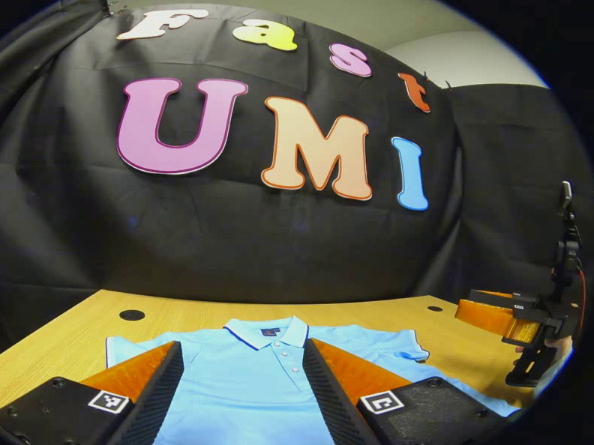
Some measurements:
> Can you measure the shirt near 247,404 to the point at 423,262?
0.733 meters
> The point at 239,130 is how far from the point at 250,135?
0.029 meters
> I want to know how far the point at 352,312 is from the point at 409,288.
0.306 meters
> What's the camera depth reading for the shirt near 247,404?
0.179 meters
